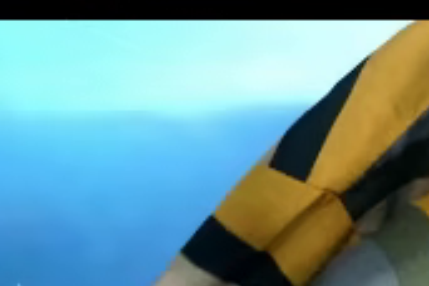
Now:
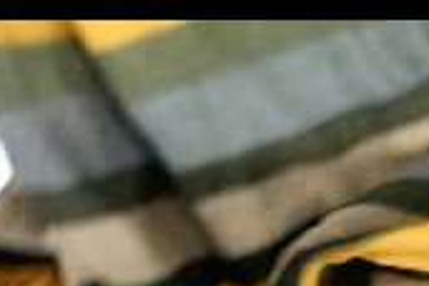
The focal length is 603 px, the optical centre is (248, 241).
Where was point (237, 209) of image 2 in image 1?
out of view
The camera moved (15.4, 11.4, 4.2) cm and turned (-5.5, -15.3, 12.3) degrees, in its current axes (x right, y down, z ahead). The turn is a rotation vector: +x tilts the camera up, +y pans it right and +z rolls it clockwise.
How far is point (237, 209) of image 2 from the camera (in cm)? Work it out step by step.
In image 1: out of view, so can't triangulate
Estimated depth ≈ 21.6 cm
